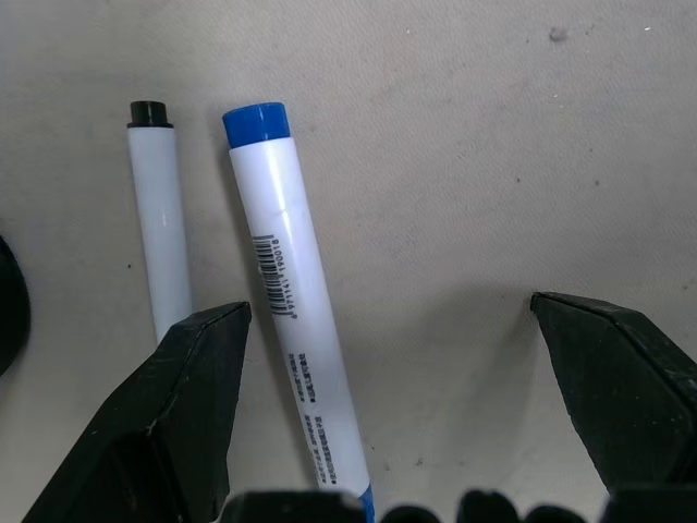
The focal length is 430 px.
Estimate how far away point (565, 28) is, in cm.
8.9
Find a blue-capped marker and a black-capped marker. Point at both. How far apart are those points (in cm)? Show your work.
Blue-capped marker: at (295, 327), depth ≈ 10.0 cm
Black-capped marker: at (156, 234), depth ≈ 9.1 cm
Gap across the image ≈ 3.5 cm
Depth gap = 10.0 − 9.1 = 0.9 cm
Straight-line distance = √(gap across the image² + depth gap²) = √(3.5² + 0.9²) = 3.6 cm
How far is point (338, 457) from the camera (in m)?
0.108
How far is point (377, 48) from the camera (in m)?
0.090
